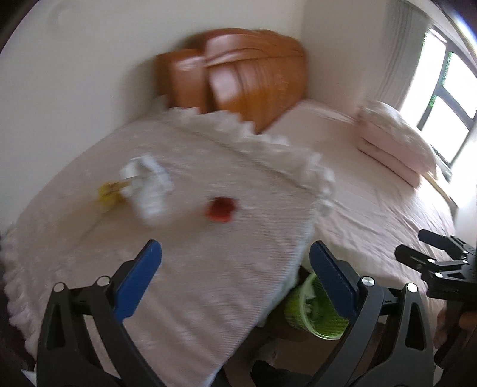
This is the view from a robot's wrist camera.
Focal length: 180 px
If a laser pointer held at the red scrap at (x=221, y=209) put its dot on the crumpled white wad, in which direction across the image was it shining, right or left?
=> Left
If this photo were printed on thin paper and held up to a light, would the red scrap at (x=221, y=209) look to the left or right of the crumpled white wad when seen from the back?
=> Left
